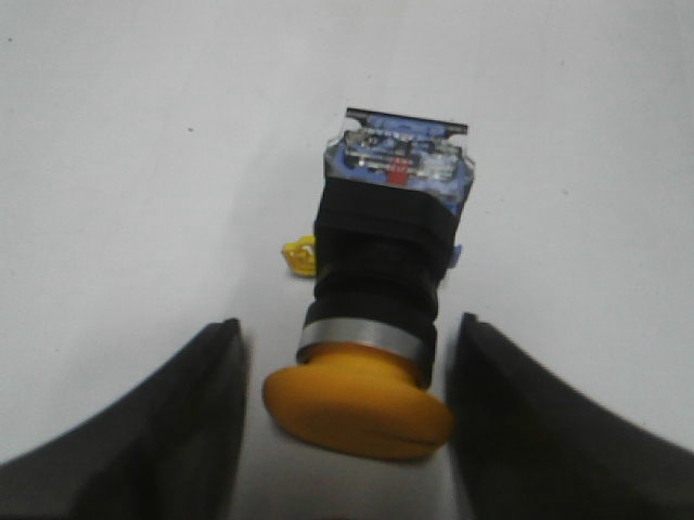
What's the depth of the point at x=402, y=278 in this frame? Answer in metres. About 0.107 metres.
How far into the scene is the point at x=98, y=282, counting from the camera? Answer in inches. About 5.6 inches.
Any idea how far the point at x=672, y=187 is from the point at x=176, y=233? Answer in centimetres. About 14.9 centimetres.
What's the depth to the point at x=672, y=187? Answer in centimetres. About 16.3 centimetres.
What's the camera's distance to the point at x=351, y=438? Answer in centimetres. About 10.6 centimetres.
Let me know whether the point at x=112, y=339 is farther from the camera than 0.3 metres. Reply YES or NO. NO.
